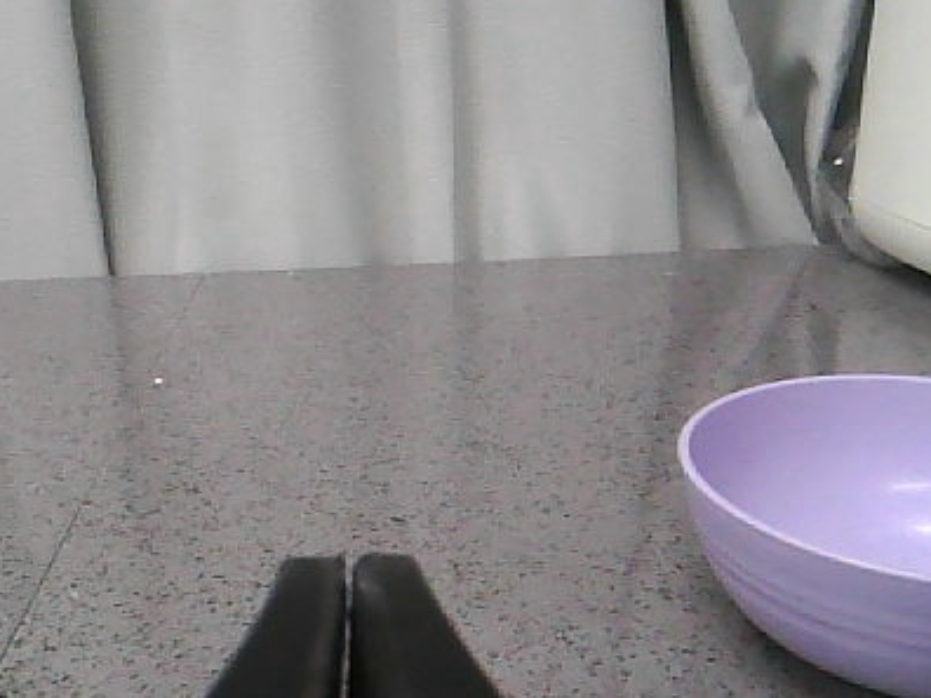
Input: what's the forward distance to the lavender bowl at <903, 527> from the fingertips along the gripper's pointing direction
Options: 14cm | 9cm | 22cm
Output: 22cm
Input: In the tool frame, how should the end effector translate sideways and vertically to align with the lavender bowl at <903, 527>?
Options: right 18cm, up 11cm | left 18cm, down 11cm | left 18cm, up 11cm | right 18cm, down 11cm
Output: right 18cm, down 11cm
